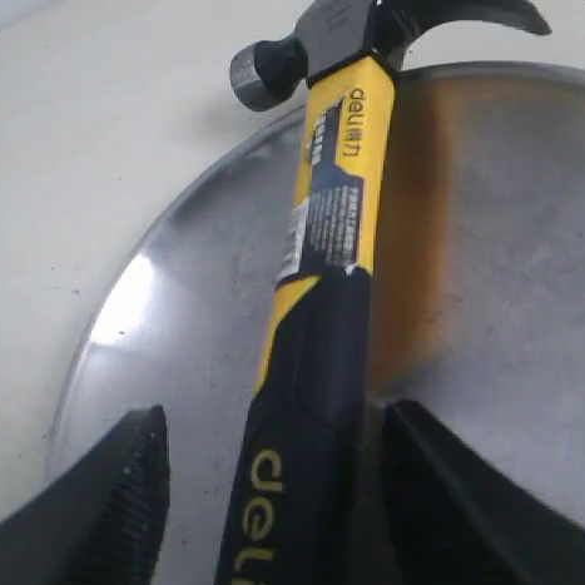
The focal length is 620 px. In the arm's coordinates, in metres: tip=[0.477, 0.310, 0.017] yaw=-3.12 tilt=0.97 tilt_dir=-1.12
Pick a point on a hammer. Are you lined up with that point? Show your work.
Hammer: at (341, 164)
Where the gripper would land if lowered straight down: (277, 449)
Gap right in the image: about 0.014 m
Gap up in the image: about 0.069 m
Image right, in the arm's axes = (cos(yaw), sin(yaw)) = (cos(-3.12), sin(-3.12)) = (-1.000, -0.022)
Image up, in the arm's axes = (-sin(yaw), cos(yaw)) = (0.022, -1.000)
Move = gap right * image right + gap up * image up = 0.014 * (-1.000, -0.022) + 0.069 * (0.022, -1.000) = (-0.012, -0.069) m
Goal = tip + move = (0.477, 0.310) + (-0.012, -0.069) = (0.465, 0.241) m
Length of the move = sqrt((-0.012)^2 + (-0.069)^2) = 0.070 m
Lined up (within 0.02 m)? 0.070 >= 0.02, so no
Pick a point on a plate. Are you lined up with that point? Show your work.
Plate: at (522, 251)
Where the gripper would land if lowered straight down: (277, 449)
Gap right in the image: about 0.047 m
Gap up in the image: about 0.052 m
Image right, in the arm's axes = (cos(yaw), sin(yaw)) = (cos(-3.12), sin(-3.12)) = (-1.000, -0.022)
Image up, in the arm's axes = (-sin(yaw), cos(yaw)) = (0.022, -1.000)
Move = gap right * image right + gap up * image up = 0.047 * (-1.000, -0.022) + 0.052 * (0.022, -1.000) = (-0.046, -0.053) m
Goal = tip + move = (0.477, 0.310) + (-0.046, -0.053) = (0.431, 0.257) m
Length of the move = sqrt((-0.046)^2 + (-0.053)^2) = 0.070 m
Lined up (within 0.02 m)? 0.070 >= 0.02, so no
